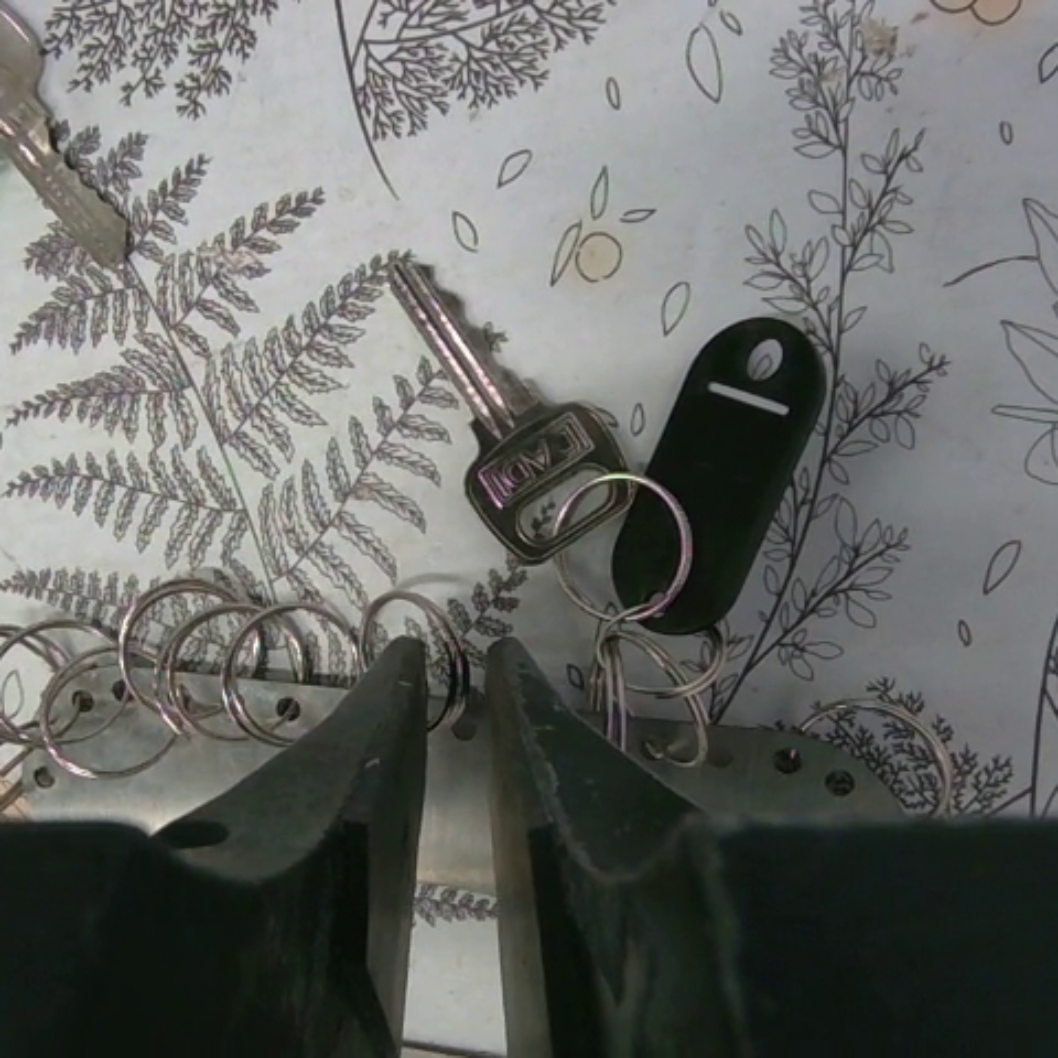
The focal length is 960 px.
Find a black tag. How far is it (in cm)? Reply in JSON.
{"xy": [750, 397], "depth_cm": 13.8}
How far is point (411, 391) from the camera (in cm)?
15.6
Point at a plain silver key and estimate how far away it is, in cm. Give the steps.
Pixel: (543, 441)
Endpoints: (416, 267), (583, 535)
Size in pixels = sqrt((583 - 416)^2 + (535 - 267)^2) = 316 px
Real size ≈ 5.0 cm
Depth = focal length * real size / size in pixels = 960 * 5.0 / 316 = 15.2 cm
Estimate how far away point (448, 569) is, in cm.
15.7
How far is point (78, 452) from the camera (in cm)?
16.7
